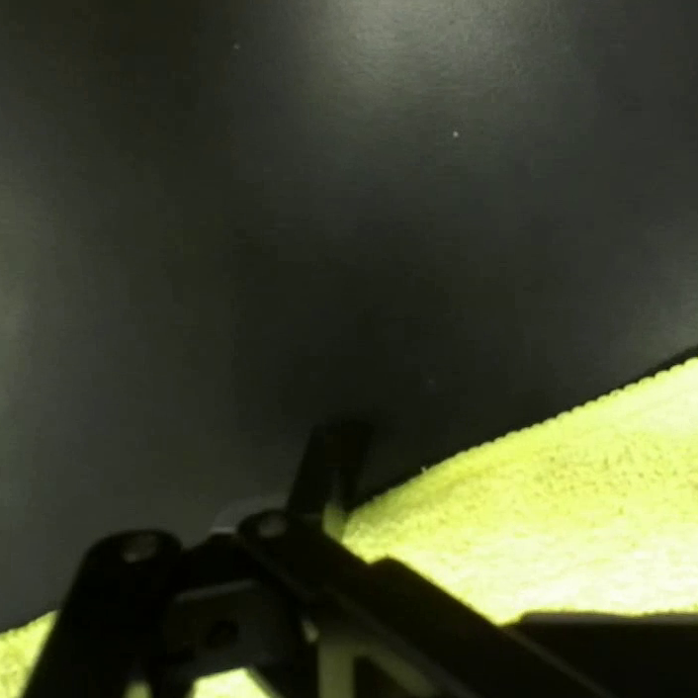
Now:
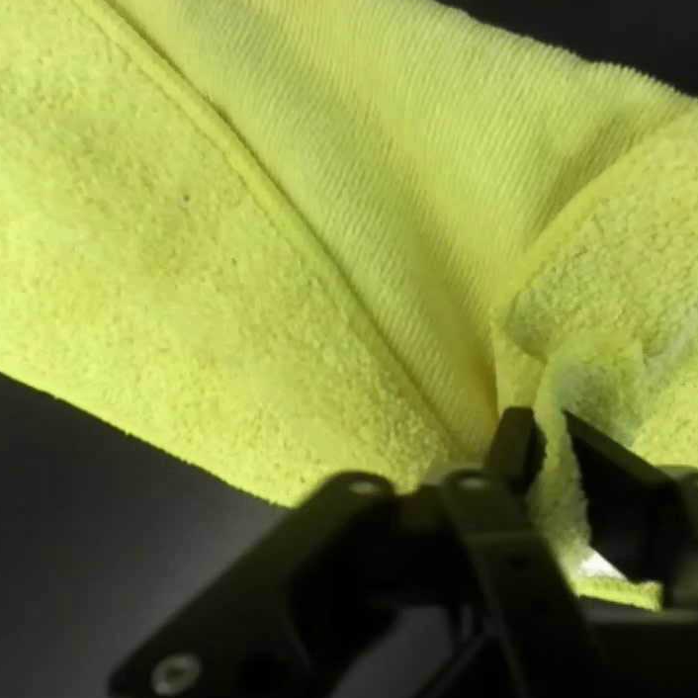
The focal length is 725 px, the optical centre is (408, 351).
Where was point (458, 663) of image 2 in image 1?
on the gripper
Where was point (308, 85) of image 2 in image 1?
out of view
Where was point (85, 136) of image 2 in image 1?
out of view
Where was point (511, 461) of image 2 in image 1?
on the gripper
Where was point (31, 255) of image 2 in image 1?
out of view
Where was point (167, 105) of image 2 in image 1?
out of view
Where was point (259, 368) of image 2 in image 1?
out of view
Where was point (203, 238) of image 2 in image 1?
out of view
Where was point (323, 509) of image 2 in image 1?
on the gripper
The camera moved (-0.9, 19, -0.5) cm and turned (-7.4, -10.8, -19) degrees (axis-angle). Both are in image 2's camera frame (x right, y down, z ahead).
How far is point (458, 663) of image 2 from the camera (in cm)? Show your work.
In image 1: it moves with the camera, so can't triangulate
Depth ≈ 8.9 cm
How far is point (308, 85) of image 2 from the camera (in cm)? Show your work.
In image 1: out of view, so can't triangulate
Depth ≈ 20.4 cm
